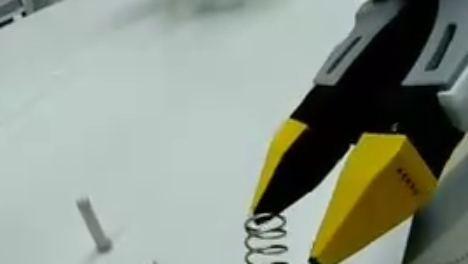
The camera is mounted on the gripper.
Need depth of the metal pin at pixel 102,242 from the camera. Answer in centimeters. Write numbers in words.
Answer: Twenty-nine centimetres
